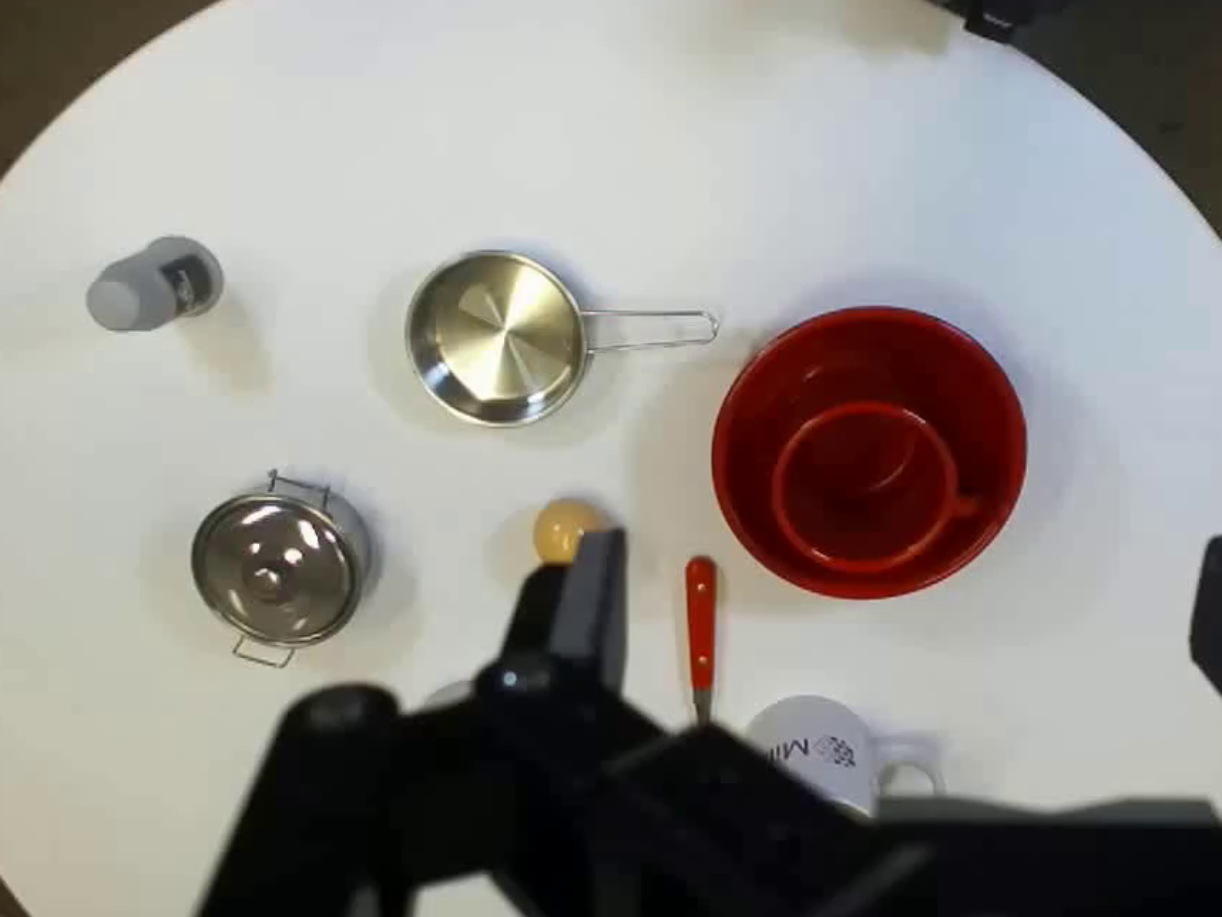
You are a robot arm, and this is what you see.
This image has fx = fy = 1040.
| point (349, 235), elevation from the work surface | 0 mm |
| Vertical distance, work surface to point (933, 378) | 31 mm |
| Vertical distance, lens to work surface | 563 mm |
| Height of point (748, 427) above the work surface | 43 mm |
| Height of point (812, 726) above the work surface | 35 mm |
